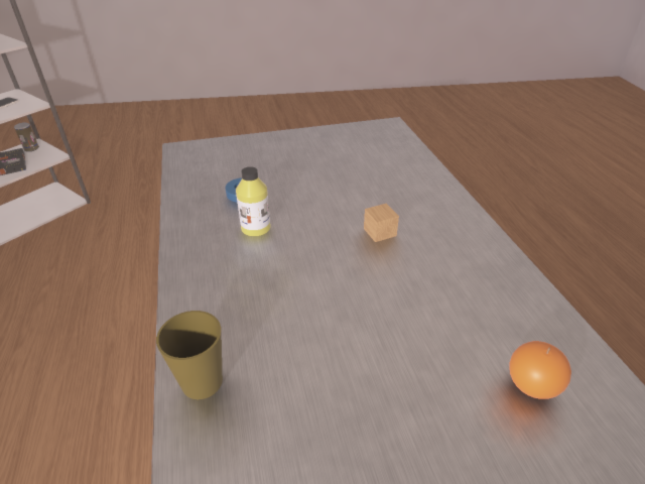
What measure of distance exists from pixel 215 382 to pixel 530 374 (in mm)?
416

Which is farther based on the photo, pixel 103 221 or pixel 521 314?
pixel 103 221

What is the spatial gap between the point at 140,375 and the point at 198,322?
106.9 cm

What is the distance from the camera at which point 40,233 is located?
2166 millimetres

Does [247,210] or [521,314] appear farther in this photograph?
[247,210]

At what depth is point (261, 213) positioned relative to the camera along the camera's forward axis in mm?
899

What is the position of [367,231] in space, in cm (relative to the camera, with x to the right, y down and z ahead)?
(8.9, -2.1, 93.1)

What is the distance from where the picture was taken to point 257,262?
2.836 ft

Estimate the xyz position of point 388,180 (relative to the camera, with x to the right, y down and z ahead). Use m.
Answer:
(0.153, -0.141, 1.087)

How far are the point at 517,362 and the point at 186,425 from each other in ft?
1.458

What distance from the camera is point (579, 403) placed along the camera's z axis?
0.635 meters

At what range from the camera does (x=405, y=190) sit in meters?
1.056

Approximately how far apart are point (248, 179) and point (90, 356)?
3.700 feet

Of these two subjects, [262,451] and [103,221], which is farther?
[103,221]

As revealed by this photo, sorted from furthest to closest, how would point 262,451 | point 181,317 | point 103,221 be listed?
point 103,221 → point 181,317 → point 262,451

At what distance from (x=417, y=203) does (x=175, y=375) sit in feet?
2.044

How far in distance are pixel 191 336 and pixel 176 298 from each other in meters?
0.160

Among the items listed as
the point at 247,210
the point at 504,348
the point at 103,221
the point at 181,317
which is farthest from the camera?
the point at 103,221

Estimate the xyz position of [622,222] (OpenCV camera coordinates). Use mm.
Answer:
(1413, -93, 2213)

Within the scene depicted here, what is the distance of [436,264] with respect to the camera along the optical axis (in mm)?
858

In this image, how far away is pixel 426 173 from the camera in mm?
1111

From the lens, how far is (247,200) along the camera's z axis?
874 mm

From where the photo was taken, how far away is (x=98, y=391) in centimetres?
151.0
